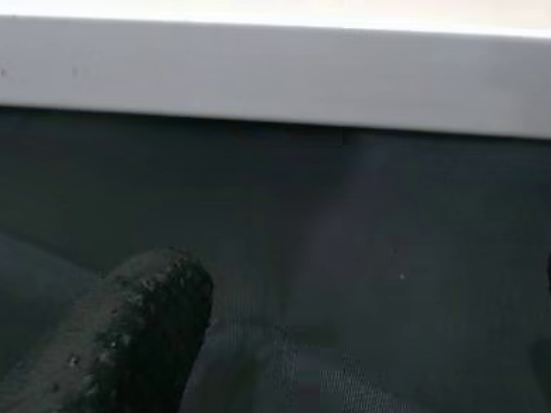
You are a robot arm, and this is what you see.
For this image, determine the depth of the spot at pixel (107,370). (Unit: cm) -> That's 6.8 centimeters.
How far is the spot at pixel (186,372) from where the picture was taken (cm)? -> The spot at pixel (186,372) sits about 9.1 centimeters away.
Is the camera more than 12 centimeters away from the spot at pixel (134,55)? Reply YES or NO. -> YES
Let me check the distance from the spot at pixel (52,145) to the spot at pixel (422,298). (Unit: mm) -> Close to 119 millimeters.
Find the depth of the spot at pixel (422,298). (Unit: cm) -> About 12.7 centimeters.
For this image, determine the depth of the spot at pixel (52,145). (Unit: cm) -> That's 18.0 centimeters.
